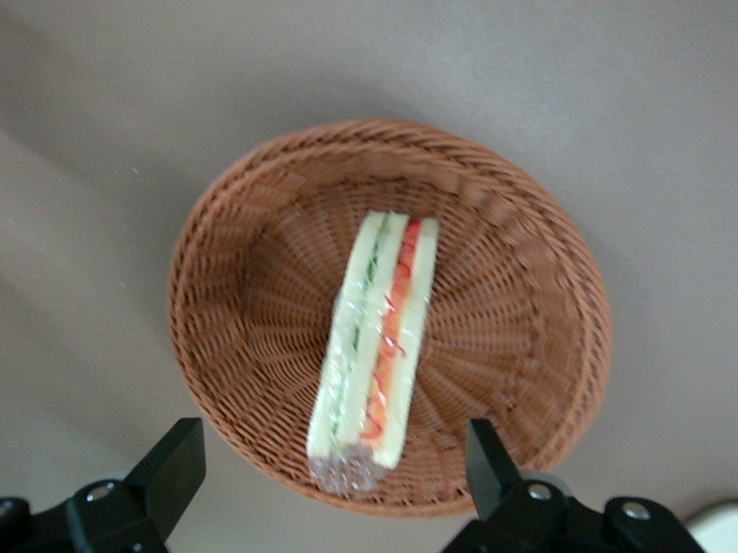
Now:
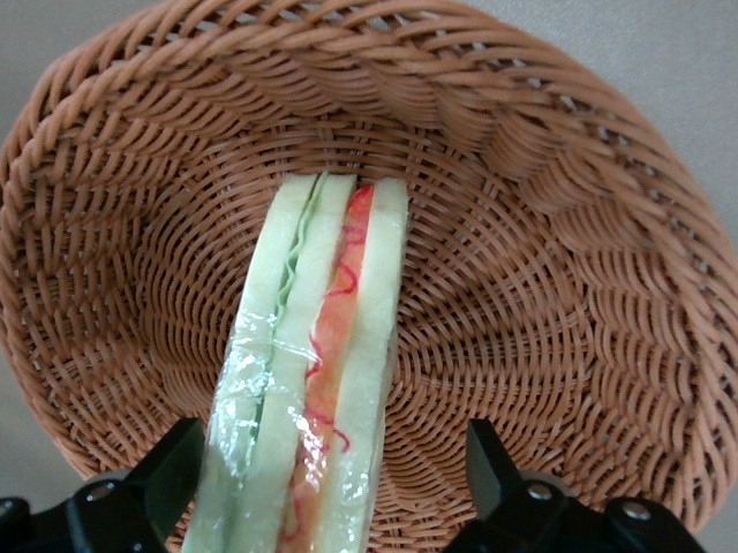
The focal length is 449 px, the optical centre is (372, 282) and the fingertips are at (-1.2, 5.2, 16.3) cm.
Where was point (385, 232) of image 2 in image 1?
[427, 247]
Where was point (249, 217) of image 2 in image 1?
[337, 233]
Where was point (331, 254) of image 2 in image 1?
[395, 256]
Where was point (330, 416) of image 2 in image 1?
[395, 339]
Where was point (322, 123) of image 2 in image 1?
[389, 183]
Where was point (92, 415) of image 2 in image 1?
[208, 356]
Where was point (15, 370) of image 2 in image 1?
[172, 317]
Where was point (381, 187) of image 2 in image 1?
[424, 222]
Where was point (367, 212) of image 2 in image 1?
[416, 235]
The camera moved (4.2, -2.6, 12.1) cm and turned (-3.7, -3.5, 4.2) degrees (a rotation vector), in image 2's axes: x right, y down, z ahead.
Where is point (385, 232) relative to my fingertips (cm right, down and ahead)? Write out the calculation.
Match in image 1: (427, 247)
Lens distortion: small
With the camera's turn undone = (427, 247) rotated by (3.7, 3.5, -4.2) degrees = (452, 212)
Parallax in x = 452 − 385 = 67 px
Pixels from centre = 452 − 372 = 80 px
Depth = (focal length × move right − pixels from centre × move ahead) / parallax = (449 × 4.2 − 80 × 12.1) / 67 = (1885.8 − 968) / 67 = 917.8 / 67 = 13.7 cm
Right of the camera = (x − centre x) × depth / focal length = (385 − 372) × 13.7 / 449 = 0.4 cm
Down from the camera = (y − centre y) × depth / focal length = (232 − 282) × 13.7 / 449 = -1.5 cm
From the fingertips = (right, down, depth) − fingertips = (0.4, -1.5, 13.7) − (-1.2, 5.2, 16.3) = (1.6, -6.7, -2.6) cm
Between the fingers? no
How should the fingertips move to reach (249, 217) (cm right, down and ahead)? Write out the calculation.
Match in image 1: (337, 233)
Lens distortion: small
With the camera's turn undone = (337, 233) rotated by (3.7, 3.5, -4.2) degrees = (360, 205)
Parallax in x = 360 − 249 = 111 px
Pixels from centre = 360 − 372 = -12 px
Depth = (focal length × move right − pixels from centre × move ahead) / parallax = (449 × 4.2 − (-12) × 12.1) / 111 = (1885.8 − (-145.2)) / 111 = 2031 / 111 = 18.3 cm
Right of the camera = (x − centre x) × depth / focal length = (249 − 372) × 18.3 / 449 = -5.0 cm
Down from the camera = (y − centre y) × depth / focal length = (217 − 282) × 18.3 / 449 = -2.6 cm
From the fingertips = (right, down, depth) − fingertips = (-5.0, -2.6, 18.3) − (-1.2, 5.2, 16.3) = (-3.8, -7.8, 2.0) cm
Between the fingers? no
